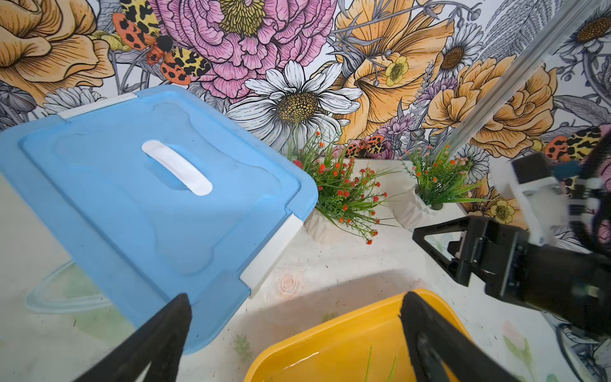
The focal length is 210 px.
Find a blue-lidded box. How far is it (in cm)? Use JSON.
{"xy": [172, 204], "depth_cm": 24.0}
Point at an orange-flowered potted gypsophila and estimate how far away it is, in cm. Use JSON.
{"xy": [351, 195], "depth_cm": 36.9}
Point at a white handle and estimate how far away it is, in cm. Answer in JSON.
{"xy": [168, 158], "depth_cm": 27.3}
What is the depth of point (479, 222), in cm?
21.3
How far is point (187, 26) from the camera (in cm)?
38.1
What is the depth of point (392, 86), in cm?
55.2
